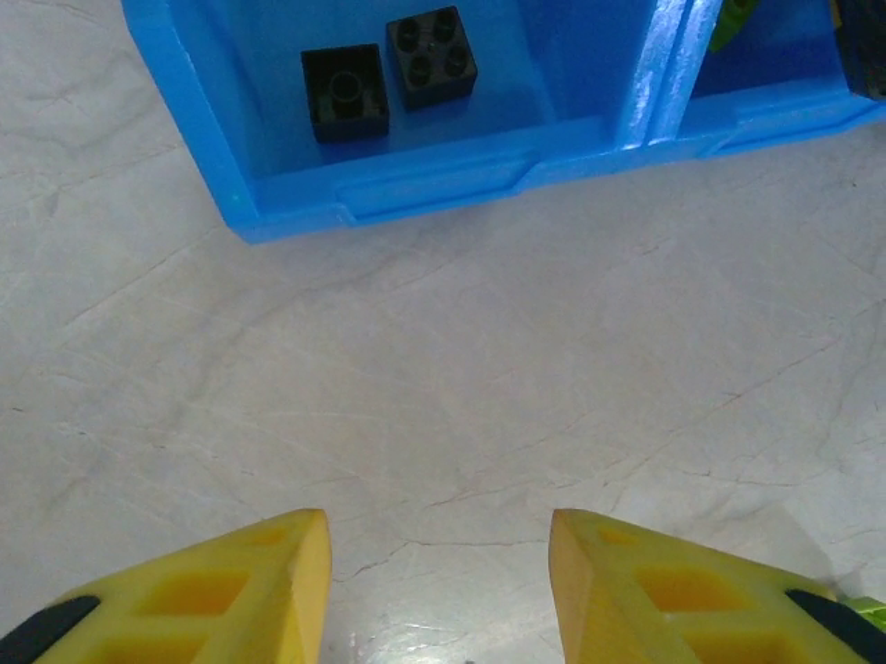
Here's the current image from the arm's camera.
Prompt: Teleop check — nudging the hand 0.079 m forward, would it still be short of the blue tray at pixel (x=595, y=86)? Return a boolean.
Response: true

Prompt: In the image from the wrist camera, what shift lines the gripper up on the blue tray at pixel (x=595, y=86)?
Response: Move 0.058 m to the right and 0.067 m up.

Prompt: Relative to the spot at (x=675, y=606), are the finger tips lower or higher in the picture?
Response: In the picture, the finger tips appear higher than the spot at (x=675, y=606).

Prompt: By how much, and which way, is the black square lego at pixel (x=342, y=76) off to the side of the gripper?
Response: 0.038 m to the left.

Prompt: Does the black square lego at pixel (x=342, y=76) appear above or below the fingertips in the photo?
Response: The black square lego at pixel (x=342, y=76) appears above the fingertips in the photo.

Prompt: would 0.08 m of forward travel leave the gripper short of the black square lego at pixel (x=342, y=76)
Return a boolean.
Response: true

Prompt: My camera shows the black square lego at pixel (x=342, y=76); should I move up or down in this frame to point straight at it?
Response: It's up.

